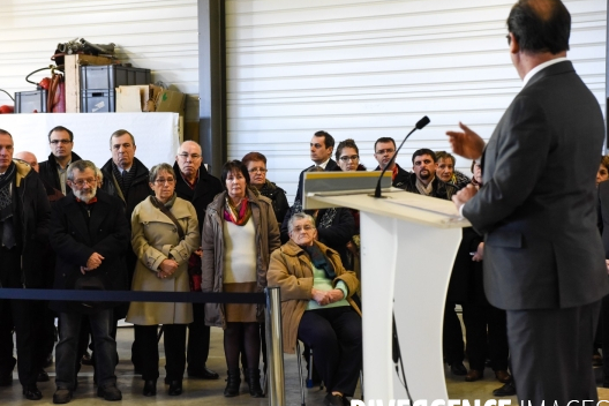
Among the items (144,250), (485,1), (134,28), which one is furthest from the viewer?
(134,28)

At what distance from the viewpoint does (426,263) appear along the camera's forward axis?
259 cm

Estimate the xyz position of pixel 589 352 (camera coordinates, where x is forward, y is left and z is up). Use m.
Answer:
(2.52, -0.84, -0.44)

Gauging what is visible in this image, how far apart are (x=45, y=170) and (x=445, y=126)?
3.73 meters

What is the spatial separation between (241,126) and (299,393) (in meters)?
4.13

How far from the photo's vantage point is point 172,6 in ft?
29.4

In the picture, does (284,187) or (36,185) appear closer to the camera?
(36,185)

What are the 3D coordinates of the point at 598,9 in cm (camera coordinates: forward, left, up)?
(725, -248, 163)

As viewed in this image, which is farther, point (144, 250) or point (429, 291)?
point (144, 250)

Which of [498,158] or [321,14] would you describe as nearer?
[498,158]

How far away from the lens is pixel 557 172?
2.41 meters

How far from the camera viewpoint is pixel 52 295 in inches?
145

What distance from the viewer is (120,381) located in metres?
5.57

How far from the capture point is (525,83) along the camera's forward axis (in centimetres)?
252

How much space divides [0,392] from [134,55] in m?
4.74

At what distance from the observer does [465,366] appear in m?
5.82

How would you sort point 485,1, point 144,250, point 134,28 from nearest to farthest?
point 144,250, point 485,1, point 134,28

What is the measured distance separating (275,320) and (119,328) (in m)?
4.35

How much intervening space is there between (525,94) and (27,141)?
6.54 metres

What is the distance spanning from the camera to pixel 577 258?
8.03 ft

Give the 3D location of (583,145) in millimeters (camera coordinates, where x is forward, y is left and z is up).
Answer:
(2440, -793, 163)

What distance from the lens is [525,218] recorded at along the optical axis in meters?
2.44

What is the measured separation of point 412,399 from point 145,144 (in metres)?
5.53
